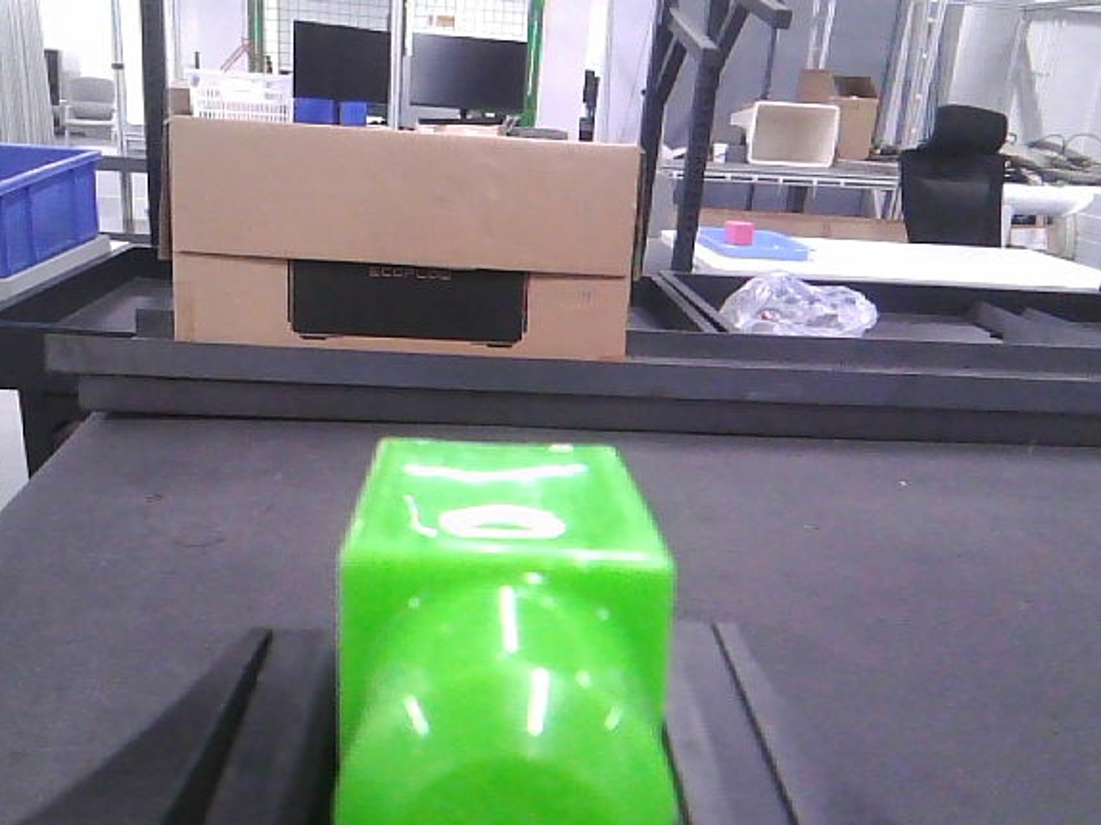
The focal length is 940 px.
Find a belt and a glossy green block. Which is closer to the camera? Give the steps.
Belt: at (921, 576), depth: about 73.6 cm
Glossy green block: at (501, 576), depth: about 9.0 cm
Depths: 9.0 < 73.6
Closer to the camera: glossy green block
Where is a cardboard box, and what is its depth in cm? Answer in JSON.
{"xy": [403, 233], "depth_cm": 92.4}
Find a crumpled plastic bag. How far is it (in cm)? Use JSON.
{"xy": [804, 302], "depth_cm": 171.9}
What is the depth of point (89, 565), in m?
0.681
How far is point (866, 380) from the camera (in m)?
0.979
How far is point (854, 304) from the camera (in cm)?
172.5
